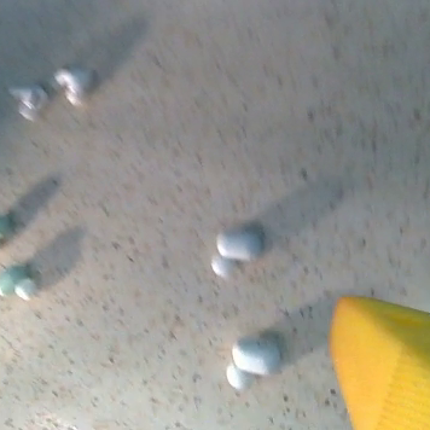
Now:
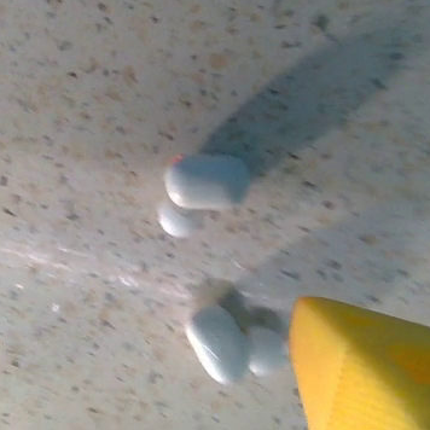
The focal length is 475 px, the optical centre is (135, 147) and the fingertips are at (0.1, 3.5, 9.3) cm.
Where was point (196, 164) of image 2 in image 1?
[234, 234]
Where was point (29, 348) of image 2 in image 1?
[122, 349]
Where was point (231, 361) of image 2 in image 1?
[245, 369]
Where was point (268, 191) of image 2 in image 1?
[273, 258]
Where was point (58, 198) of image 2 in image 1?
[159, 253]
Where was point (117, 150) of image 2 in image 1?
[195, 229]
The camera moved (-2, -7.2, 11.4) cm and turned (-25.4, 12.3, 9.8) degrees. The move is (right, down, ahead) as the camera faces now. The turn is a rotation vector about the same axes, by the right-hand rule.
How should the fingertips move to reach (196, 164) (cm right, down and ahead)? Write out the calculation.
In image 1: (234, 234)
Lens distortion: small
Without the rotation = (234, 234) rotated by (25.4, -12.3, -9.8) degrees = (125, 11)
Shift in y = 11 - 164 = -153 px
Pixels from centre = 11 - 147 = -136 px
Depth = (focal length * move down - pixels from centre * move ahead) / shift = (475 * (-7.2) - (-136) * 11.4) / (-153) = (-3420 - (-1550.4)) / (-153) = -1869.6 / (-153) = 12.2 cm
Right of the camera = (x - centre x) * depth / focal length = (196 - 135) * 12.2 / 475 = 1.6 cm
Down from the camera = (y - centre y) * depth / focal length = (164 - 147) * 12.2 / 475 = 0.4 cm
From the fingertips = (right, down, depth) - fingertips = (1.6, 0.4, 12.2) - (0.1, 3.5, 9.3) = (1.5, -3.1, 2.9) cm
Between the fingers? no
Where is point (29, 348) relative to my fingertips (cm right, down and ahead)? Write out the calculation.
In image 1: (122, 349)
Lens distortion: small
Without the rotation = (122, 349) rotated by (25.4, -12.3, -9.8) degrees = (37, 137)
Shift in y = 137 - 348 = -211 px
Pixels from centre = 137 - 147 = -10 px
Depth = (focal length * move down - pixels from centre * move ahead) / shift = (475 * (-7.2) - (-10) * 11.4) / (-211) = (-3420 - (-114)) / (-211) = -3306 / (-211) = 15.7 cm
Right of the camera = (x - centre x) * depth / focal length = (29 - 135) * 15.7 / 475 = -3.5 cm
Down from the camera = (y - centre y) * depth / focal length = (348 - 147) * 15.7 / 475 = 6.6 cm
From the fingertips = (right, down, depth) - fingertips = (-3.5, 6.6, 15.7) - (0.1, 3.5, 9.3) = (-3.6, 3.1, 6.4) cm
Between the fingers? no
